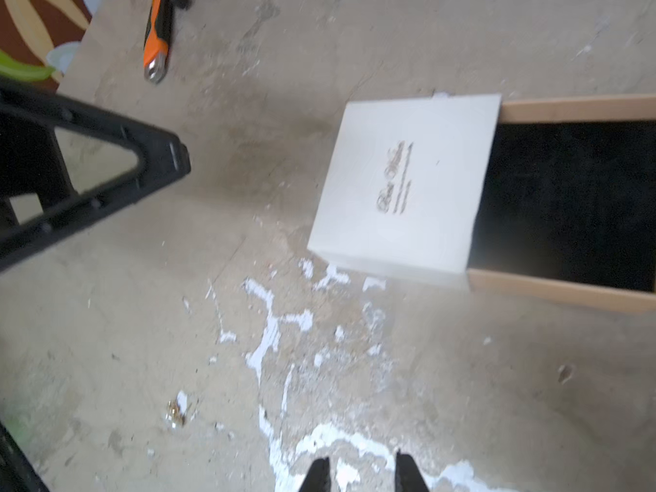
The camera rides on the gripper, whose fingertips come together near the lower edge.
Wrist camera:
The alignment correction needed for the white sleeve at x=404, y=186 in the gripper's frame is 0.9 inches right and 2.2 inches up.
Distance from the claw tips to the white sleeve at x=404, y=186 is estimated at 5.3 inches.
